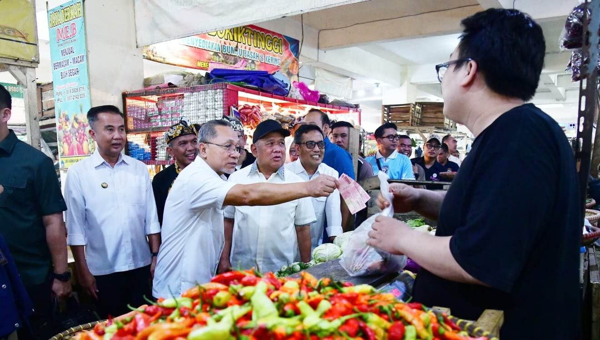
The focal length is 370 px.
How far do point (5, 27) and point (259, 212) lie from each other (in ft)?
10.7

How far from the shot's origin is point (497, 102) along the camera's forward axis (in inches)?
51.9

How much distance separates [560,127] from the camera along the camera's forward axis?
1.23m

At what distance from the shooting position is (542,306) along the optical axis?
48.2 inches

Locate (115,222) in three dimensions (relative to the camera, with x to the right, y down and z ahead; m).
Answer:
(-1.60, 0.46, 3.23)

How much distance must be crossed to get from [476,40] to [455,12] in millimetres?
6750

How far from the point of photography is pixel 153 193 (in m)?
3.79

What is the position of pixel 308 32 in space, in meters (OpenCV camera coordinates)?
(0.21, -3.25, 8.77)

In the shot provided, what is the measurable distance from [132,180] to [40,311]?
1197 mm

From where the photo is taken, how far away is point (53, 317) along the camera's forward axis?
278 cm

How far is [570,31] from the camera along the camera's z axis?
212cm

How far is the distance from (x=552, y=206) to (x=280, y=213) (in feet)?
7.02

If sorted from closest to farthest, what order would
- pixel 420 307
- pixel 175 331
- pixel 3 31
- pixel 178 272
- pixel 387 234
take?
pixel 175 331 → pixel 420 307 → pixel 387 234 → pixel 178 272 → pixel 3 31

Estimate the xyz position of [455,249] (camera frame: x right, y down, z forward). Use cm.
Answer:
(50, 26, 120)

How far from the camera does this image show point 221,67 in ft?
22.1

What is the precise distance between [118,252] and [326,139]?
8.92 ft

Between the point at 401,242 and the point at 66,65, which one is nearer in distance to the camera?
the point at 401,242

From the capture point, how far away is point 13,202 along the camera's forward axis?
2.58 meters

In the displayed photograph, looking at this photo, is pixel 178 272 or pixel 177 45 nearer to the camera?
pixel 178 272

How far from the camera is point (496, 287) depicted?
1131 mm

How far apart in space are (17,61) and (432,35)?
22.9 ft

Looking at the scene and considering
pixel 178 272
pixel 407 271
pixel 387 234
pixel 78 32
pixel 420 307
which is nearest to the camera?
pixel 420 307

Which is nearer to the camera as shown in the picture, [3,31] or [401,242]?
[401,242]
